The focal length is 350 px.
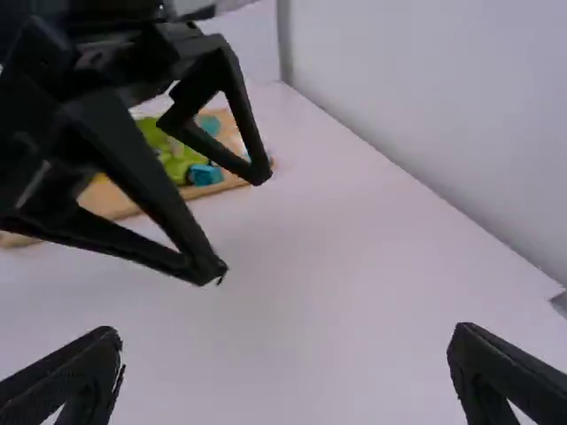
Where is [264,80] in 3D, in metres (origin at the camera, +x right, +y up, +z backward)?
(-0.048, 0.328, -0.832)

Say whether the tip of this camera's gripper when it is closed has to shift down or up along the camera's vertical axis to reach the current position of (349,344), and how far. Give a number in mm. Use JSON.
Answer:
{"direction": "down", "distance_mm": 75}

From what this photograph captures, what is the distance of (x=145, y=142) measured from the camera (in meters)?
0.114

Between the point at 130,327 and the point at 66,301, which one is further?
the point at 66,301

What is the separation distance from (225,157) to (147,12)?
94mm

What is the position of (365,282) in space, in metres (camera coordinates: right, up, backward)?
(0.081, -0.067, -0.350)

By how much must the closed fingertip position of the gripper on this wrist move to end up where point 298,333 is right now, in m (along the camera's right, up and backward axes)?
(0.011, -0.069, -0.215)

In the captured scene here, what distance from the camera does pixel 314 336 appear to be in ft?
1.003

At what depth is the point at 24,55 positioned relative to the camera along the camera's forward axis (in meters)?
0.106

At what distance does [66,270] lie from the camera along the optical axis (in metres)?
0.386

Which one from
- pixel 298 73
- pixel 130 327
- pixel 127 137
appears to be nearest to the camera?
pixel 127 137

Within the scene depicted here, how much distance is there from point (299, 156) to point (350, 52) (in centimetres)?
21.0

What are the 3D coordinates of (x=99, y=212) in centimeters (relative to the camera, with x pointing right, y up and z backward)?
(-24.6, 0.5, -46.0)

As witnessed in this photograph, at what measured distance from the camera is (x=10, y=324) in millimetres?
333

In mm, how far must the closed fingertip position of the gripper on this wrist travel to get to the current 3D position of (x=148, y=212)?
66

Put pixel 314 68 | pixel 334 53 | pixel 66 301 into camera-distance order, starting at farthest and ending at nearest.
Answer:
pixel 314 68, pixel 334 53, pixel 66 301

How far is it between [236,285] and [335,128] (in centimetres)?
38.1

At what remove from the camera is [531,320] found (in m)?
0.308

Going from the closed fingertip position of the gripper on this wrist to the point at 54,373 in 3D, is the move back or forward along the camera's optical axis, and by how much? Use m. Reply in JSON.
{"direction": "back", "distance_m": 0.026}

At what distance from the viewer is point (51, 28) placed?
0.342 ft

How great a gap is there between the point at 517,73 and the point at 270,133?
38.4 cm

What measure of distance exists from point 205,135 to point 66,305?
0.253m

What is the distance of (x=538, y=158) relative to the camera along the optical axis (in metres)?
0.347

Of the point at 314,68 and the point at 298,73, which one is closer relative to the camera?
the point at 314,68

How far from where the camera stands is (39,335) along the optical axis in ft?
1.057

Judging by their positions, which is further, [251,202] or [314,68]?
[314,68]
